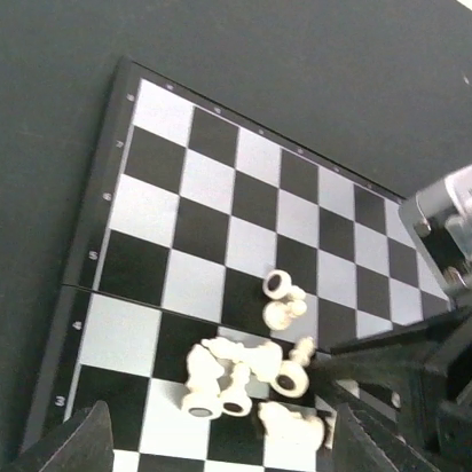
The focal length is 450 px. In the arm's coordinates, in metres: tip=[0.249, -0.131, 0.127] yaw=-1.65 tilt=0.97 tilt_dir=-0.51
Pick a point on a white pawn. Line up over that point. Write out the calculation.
White pawn: at (203, 403)
Spot straight below the gripper: (80, 446)
Gap right in the image ≈ 0.042 m
Gap up in the image ≈ 0.017 m
Image right, in the arm's axes = (cos(yaw), sin(yaw)) = (cos(-1.65), sin(-1.65)) = (-0.079, -0.997)
Image up, in the arm's axes = (-sin(yaw), cos(yaw)) = (0.997, -0.079)
Move = gap right * image right + gap up * image up = 0.042 * (-0.079, -0.997) + 0.017 * (0.997, -0.079) = (0.014, -0.043) m
Target = tip + move = (0.249, -0.131) + (0.014, -0.043) = (0.263, -0.174) m
Length of the move = sqrt(0.014^2 + (-0.043)^2) = 0.045 m
Lined up before moving (within 0.02 m)? 0.045 >= 0.02, so no
